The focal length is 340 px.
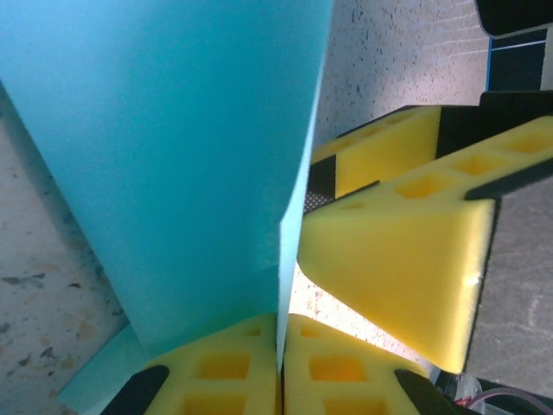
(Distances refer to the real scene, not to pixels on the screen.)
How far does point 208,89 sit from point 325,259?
0.043 metres

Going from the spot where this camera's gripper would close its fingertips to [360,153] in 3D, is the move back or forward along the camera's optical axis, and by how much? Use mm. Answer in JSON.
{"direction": "forward", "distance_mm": 21}

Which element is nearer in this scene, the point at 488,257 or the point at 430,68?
the point at 488,257

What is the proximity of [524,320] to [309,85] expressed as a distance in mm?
59

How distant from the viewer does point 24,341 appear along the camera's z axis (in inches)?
2.56

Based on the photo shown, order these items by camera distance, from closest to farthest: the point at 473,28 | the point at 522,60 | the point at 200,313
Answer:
1. the point at 200,313
2. the point at 473,28
3. the point at 522,60

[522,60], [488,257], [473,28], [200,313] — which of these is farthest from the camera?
[522,60]

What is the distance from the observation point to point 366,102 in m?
0.171

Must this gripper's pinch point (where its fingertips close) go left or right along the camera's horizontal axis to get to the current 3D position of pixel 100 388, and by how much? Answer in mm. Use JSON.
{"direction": "left", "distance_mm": 41}

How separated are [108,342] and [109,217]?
0.106 feet

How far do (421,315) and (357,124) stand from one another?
0.394ft

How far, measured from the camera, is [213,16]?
60mm

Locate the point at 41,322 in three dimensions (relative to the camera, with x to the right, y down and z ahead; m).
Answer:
(-0.047, 0.023, 0.067)

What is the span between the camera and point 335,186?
0.116 metres

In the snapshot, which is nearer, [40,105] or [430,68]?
[40,105]

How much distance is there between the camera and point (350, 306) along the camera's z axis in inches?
2.94

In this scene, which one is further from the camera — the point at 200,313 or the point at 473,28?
the point at 473,28

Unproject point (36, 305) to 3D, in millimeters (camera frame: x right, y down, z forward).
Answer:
(-48, 20, 66)

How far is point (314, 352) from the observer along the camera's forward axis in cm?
6.8

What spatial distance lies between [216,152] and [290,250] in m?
0.024

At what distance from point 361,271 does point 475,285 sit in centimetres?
2.1

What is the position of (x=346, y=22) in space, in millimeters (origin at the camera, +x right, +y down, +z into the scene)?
(31, -82, 148)

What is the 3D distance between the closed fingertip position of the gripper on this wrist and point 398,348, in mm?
205

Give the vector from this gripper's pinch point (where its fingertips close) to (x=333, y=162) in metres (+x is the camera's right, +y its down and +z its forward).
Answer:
(0.018, -0.049, 0.020)

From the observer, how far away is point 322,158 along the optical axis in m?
0.114

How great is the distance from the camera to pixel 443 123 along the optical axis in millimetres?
116

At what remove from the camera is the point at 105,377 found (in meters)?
0.076
